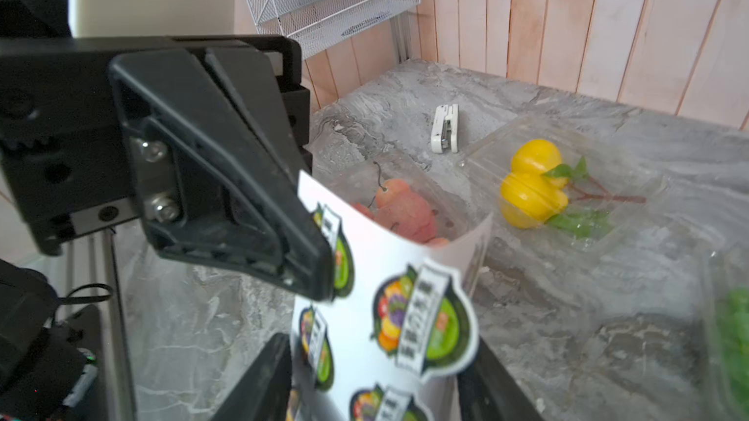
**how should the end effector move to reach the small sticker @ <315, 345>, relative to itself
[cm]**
1.6 cm to the left, 1.2 cm up, 0.7 cm back

